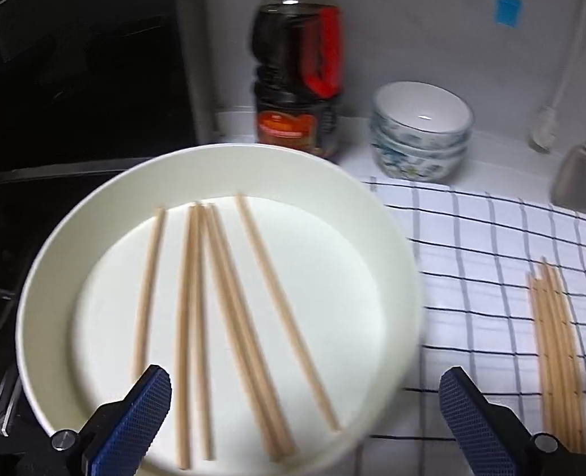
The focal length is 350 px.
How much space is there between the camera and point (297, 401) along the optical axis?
0.704ft

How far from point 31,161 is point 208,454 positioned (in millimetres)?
540

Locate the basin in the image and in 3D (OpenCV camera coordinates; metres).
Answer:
[396, 256], at (0.075, 0.013, 0.245)

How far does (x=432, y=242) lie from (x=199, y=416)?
0.275 metres

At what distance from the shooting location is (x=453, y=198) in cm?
36.6

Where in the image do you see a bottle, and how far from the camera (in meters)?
(297, 64), 0.327 meters

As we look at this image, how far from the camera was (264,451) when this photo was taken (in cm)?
18.9

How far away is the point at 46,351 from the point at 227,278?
0.161 m

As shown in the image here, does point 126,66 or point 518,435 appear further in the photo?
point 126,66

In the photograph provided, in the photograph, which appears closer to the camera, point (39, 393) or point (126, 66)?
point (39, 393)

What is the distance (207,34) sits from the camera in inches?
15.18

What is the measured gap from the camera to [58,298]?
243mm

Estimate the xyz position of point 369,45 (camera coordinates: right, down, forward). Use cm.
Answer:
(9.3, -24.5, 38.4)

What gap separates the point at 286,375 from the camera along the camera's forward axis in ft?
0.745

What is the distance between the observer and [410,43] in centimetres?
37.1

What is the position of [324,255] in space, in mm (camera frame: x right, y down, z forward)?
(27, 15, 301)

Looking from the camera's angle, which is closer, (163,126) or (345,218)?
(345,218)

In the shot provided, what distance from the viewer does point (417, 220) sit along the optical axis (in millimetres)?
354

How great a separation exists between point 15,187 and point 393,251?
59.0 centimetres
